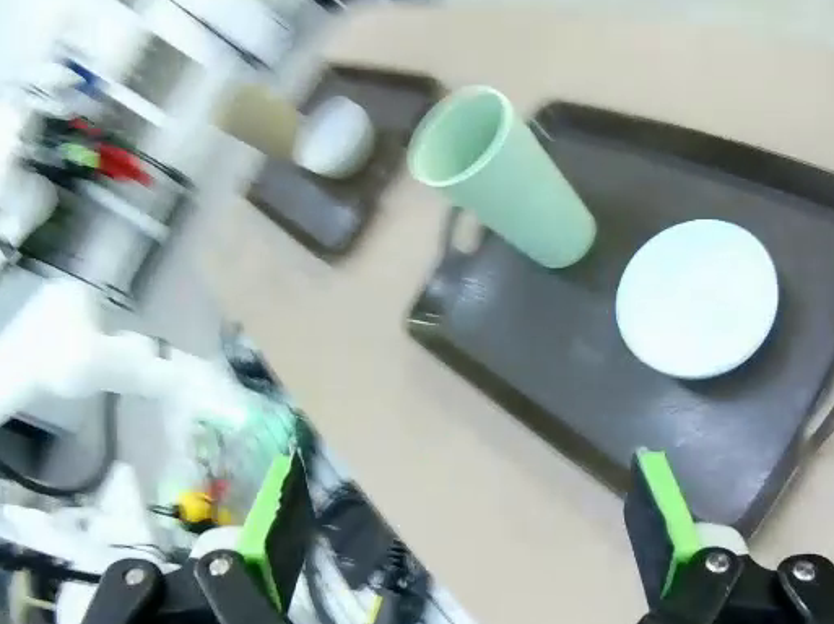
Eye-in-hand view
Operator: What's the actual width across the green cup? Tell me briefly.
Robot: Just about 7.2 cm.
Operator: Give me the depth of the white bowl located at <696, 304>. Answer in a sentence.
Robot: It's roughly 38.4 cm from the lens.
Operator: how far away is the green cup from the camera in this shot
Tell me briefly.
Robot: Depth: 41.0 cm.
